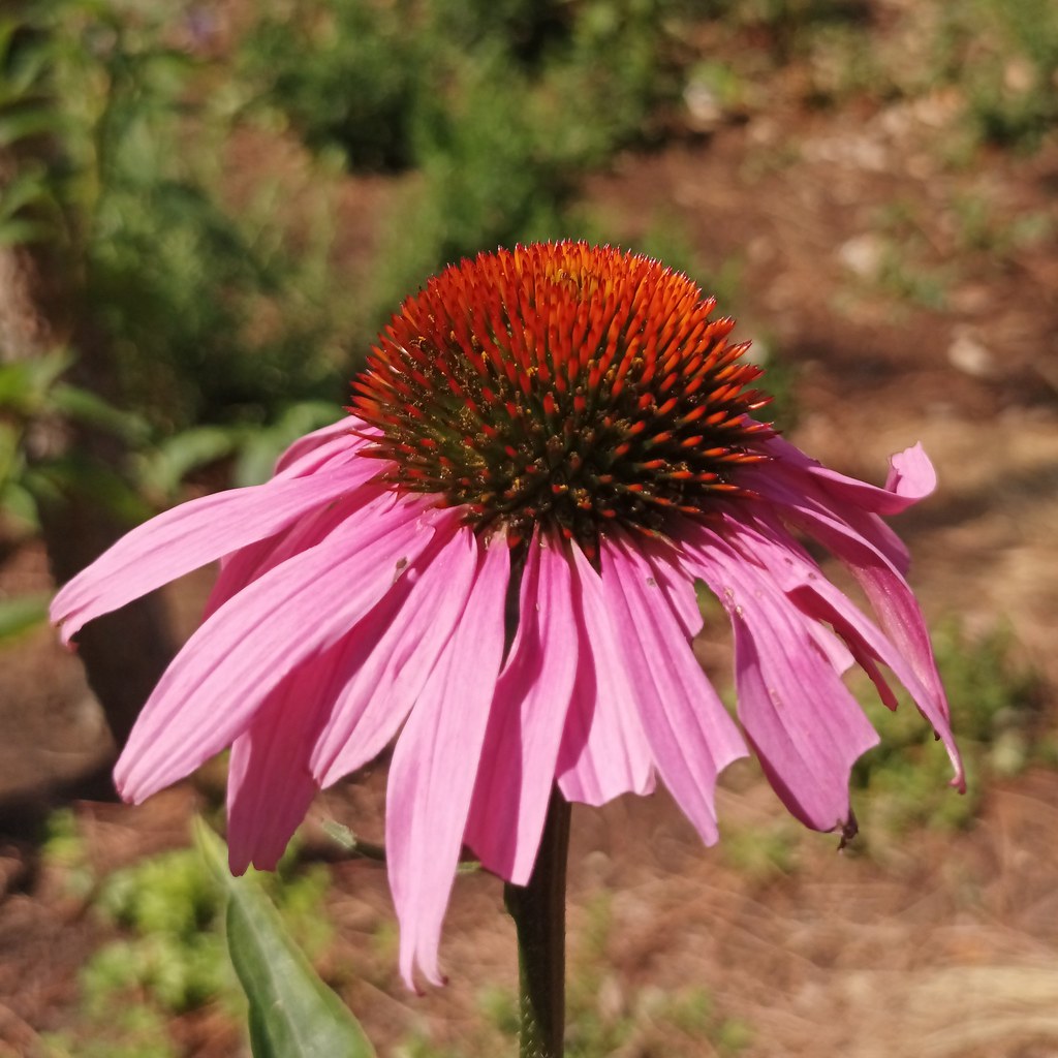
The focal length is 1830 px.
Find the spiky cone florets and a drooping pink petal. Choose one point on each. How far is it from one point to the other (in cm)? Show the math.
Spiky cone florets: pixel (564, 392), depth ≈ 17.7 cm
Drooping pink petal: pixel (443, 768), depth ≈ 14.8 cm
Offset in the image plane ≈ 3.4 cm
Depth offset = 17.7 - 14.8 = 2.9 cm
Total distance = √(offset in the image plane² + depth offset²) = √(3.4² + 2.9²) = 4.5 cm
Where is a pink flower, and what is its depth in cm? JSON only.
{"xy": [522, 586], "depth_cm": 16.3}
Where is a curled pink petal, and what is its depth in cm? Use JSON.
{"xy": [785, 689], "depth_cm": 15.6}
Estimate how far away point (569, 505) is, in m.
0.172
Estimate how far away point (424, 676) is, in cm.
15.6
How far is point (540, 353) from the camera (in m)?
0.178
